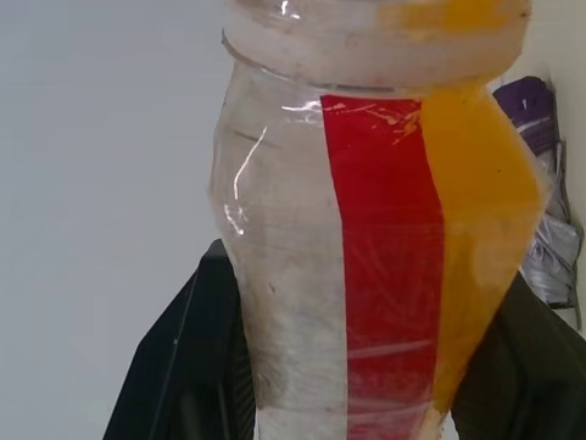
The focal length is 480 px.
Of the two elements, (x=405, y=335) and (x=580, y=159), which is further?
(x=580, y=159)

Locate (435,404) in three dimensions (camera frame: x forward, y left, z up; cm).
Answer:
(7.2, -2.1, -2.7)

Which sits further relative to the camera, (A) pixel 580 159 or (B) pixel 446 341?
(A) pixel 580 159

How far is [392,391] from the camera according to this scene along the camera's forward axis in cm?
6.9

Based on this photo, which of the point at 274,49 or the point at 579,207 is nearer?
the point at 274,49

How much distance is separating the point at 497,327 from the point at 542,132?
42.4 centimetres

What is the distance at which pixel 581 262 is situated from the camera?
0.411 metres

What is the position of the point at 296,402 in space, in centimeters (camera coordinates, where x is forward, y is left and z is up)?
(7.6, -0.1, -2.8)

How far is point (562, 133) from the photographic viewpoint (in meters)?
0.429

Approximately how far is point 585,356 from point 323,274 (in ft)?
0.116

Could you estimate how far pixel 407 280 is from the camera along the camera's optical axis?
0.197 feet

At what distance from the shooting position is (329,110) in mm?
60

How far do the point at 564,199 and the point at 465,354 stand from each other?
42.2 centimetres

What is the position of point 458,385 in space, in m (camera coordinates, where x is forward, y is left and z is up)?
(0.077, -0.026, -0.026)

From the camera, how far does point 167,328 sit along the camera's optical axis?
0.066 m

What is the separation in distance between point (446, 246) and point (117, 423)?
0.045 m

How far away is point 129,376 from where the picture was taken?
0.206ft

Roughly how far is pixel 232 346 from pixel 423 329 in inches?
1.00

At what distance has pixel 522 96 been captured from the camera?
0.434 metres

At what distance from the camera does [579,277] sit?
0.416 meters
